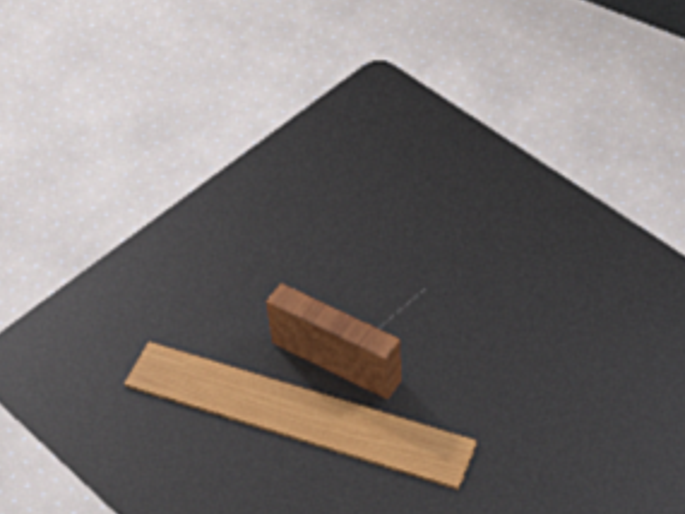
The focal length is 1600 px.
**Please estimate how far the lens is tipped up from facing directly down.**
Around 39 deg.

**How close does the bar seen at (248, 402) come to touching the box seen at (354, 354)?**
Around 11 mm.

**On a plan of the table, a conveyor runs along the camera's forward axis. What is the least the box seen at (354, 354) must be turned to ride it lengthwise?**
Around 54 deg.

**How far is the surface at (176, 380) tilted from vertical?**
Around 90 deg.

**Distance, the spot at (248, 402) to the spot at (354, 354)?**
Around 69 mm.

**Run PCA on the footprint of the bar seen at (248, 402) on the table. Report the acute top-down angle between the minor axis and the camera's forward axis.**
Around 22 deg.

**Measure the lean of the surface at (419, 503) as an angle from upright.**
Around 90 deg.

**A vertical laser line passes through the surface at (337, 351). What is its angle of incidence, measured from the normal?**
Around 90 deg.

